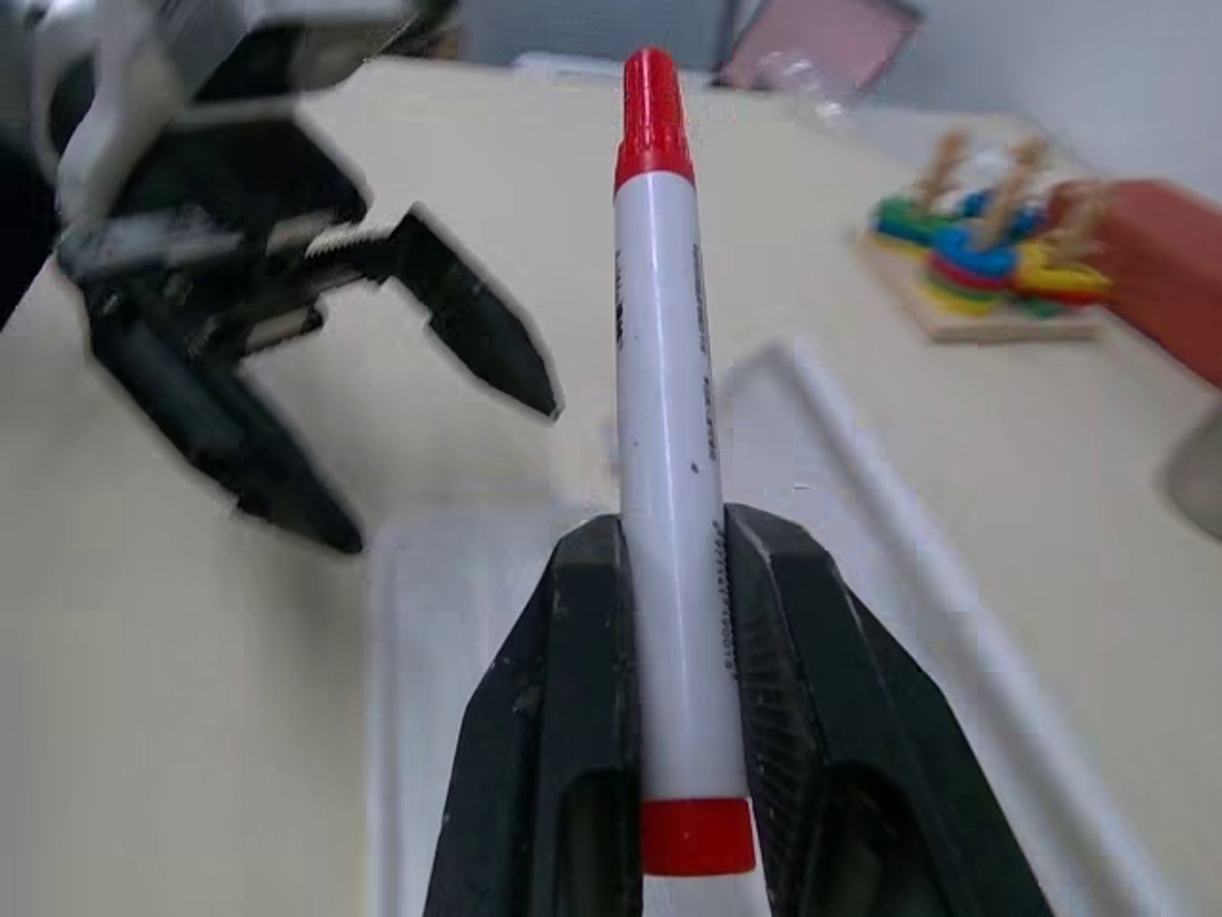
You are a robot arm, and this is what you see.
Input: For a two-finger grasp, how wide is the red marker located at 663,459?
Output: ~1.3cm
